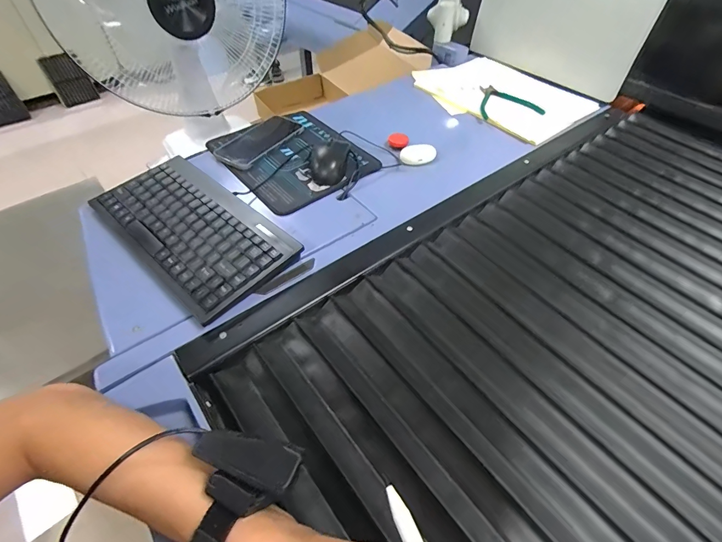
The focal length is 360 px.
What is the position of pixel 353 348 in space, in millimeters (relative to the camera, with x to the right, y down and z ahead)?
(-9, 86, 399)

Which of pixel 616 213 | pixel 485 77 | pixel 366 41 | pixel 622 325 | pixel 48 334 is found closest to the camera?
pixel 622 325

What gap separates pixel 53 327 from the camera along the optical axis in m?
1.027

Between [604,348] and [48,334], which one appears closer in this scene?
[604,348]

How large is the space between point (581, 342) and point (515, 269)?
11.8cm

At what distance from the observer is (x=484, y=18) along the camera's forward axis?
0.864 meters

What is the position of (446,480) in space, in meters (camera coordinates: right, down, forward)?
(0.078, 0.190, 0.326)

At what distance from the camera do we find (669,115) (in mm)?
731

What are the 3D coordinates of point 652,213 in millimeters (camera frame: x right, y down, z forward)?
(451, -89, 557)

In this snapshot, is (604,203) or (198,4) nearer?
(604,203)

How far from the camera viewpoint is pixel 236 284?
408 millimetres

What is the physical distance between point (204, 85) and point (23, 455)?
105.1 centimetres

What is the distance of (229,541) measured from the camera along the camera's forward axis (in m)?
0.223

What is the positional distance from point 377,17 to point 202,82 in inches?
28.82

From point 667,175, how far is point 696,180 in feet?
0.142

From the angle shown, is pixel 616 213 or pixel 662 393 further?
pixel 616 213

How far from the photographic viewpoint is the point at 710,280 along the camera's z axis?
0.470 metres

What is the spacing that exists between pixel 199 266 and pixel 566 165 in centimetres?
60.4

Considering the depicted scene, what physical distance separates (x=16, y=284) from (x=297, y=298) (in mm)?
971

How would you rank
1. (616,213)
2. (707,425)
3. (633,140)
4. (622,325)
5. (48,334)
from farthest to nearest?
1. (48,334)
2. (633,140)
3. (616,213)
4. (622,325)
5. (707,425)

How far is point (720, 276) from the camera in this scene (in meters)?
0.475

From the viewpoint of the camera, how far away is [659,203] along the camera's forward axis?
1.880 feet

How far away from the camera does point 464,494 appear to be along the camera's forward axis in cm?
31.9
